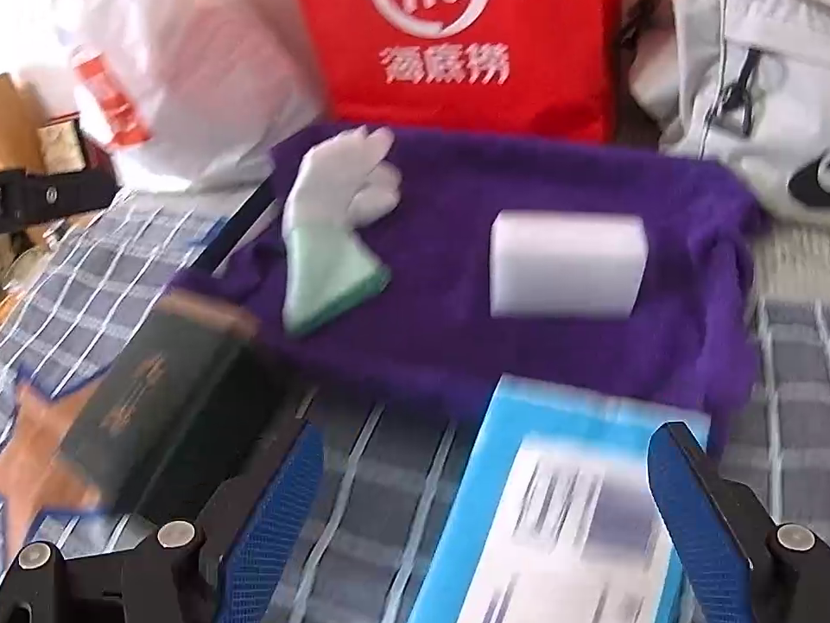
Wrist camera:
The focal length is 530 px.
Trimming the picture strip by strip from its top, does the dark green book survive longer than the green cuff?
yes
To widen the gap between the white sponge block at (566, 263) and the dark green book by moving only the white sponge block at (566, 263), should it be shoved right or left in the image?
right
On the horizontal interval spanning the centers of the dark green book and the green cuff, which end, right or left, is the dark green book at?
left
If the blue box at (552, 581) swapped spots with whatever lies at the centre of the frame, would the centre item head left or right?
right
Is it accurate to tell a viewer of this photo that the green cuff sits on the right side of the white sponge block at (566, 263)?
no
Sorting items by how far they are from the camera, closest first, does the dark green book come after the green cuff?
no
